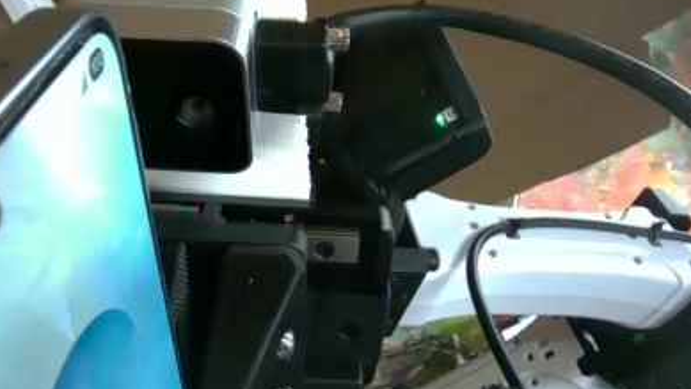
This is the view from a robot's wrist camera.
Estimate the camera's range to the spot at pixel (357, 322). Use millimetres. 180 millimetres.
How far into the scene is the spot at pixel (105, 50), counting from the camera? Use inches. 2.7 inches.
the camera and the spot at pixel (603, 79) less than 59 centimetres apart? Nope.
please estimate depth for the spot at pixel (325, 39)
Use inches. 5.1 inches.
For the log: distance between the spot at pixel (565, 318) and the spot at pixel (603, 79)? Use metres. 0.606 metres.
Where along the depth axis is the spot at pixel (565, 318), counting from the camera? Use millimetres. 419 millimetres.
